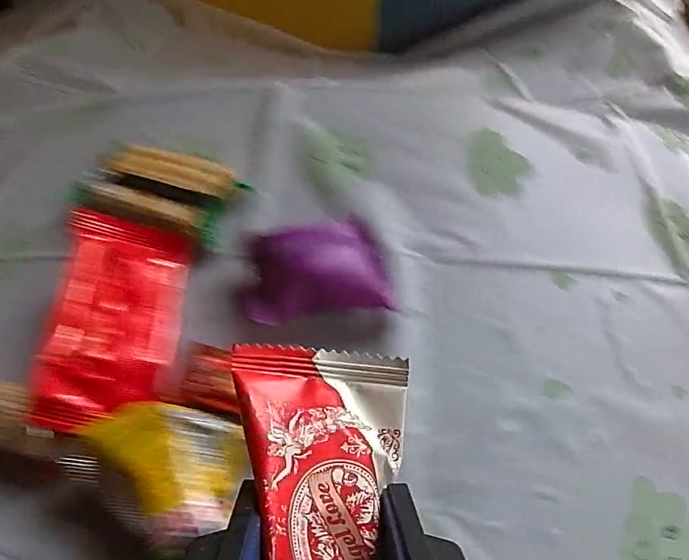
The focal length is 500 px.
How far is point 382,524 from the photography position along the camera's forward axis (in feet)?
0.343

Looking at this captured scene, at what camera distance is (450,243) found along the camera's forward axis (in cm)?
25.8

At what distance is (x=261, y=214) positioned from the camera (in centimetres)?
27.2

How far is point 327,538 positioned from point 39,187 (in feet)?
1.036

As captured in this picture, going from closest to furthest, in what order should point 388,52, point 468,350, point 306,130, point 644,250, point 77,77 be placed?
point 468,350 → point 644,250 → point 306,130 → point 77,77 → point 388,52

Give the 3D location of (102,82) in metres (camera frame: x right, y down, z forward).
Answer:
(-0.290, -0.256, 0.528)

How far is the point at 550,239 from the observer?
0.262m

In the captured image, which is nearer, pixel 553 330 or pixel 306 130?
pixel 553 330

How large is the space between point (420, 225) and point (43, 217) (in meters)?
0.235

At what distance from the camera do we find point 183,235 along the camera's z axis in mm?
253

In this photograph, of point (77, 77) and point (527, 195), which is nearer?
point (527, 195)

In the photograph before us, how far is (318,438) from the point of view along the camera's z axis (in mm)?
113

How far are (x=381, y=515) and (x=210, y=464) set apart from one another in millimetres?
76

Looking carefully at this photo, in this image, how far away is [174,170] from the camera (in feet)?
0.897

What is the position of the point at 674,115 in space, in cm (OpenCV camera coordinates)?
(36.2, -19.8, 44.2)

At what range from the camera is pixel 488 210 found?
0.275 metres

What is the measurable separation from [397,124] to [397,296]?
14.5cm

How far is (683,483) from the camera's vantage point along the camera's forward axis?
0.172 meters

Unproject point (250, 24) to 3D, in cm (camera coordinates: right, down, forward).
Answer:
(-14.6, -42.7, 73.3)

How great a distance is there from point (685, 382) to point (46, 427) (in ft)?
0.971

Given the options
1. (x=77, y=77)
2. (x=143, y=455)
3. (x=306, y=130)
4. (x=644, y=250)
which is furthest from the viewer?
(x=77, y=77)

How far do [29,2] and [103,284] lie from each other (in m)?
0.917

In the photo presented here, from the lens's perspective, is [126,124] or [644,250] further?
[126,124]
